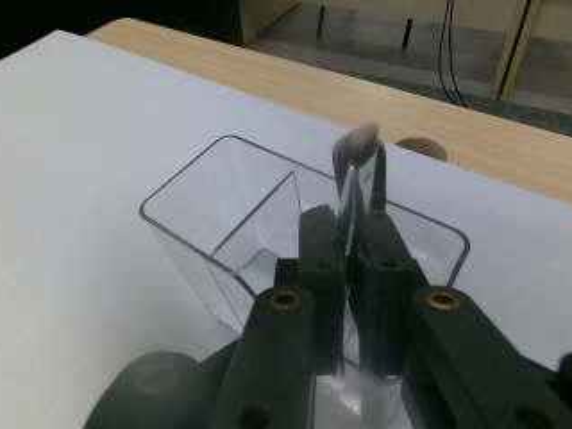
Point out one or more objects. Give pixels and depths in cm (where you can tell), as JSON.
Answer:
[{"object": "brush", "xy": [351, 192]}, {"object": "organizer", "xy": [226, 218], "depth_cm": 21.1}]

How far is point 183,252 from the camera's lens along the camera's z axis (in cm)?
17.2

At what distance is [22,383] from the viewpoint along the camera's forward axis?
0.783 ft

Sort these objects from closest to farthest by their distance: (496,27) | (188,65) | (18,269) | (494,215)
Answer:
(494,215), (18,269), (188,65), (496,27)

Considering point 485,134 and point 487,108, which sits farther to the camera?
point 487,108

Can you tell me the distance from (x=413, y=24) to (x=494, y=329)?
2001 mm

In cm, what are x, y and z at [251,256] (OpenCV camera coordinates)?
(-1.6, 2.0, 18.8)

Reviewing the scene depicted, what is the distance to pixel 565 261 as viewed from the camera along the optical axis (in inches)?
9.22

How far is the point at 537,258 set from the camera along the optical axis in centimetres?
23.9

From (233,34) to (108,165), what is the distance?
1.172 meters

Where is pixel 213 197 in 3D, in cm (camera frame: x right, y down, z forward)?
(-3.7, -0.9, 20.2)

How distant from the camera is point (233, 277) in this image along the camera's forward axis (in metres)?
0.146

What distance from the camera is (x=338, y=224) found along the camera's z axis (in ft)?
0.322

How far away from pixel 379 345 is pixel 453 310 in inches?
0.77

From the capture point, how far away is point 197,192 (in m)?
0.194

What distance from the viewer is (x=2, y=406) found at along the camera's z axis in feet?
0.760

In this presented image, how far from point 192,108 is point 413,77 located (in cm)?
133.8

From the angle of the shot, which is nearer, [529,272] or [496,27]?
[529,272]
